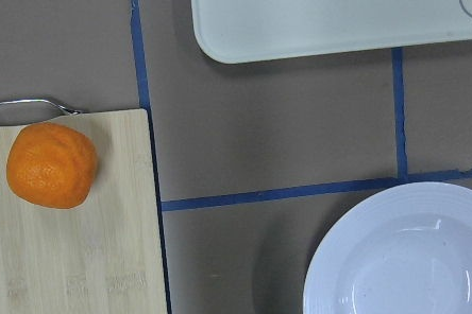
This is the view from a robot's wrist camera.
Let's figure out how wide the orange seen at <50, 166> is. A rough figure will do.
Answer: 7 cm, roughly.
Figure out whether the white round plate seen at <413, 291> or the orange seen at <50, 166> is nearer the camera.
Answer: The closer one is the orange.
